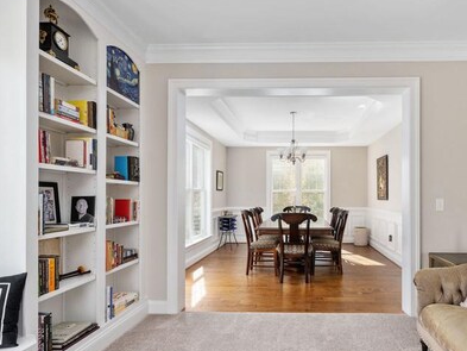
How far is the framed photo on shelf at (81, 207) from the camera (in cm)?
247.3
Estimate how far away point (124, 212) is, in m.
3.023
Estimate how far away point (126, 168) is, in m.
3.025
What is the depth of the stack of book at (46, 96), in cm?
207.2
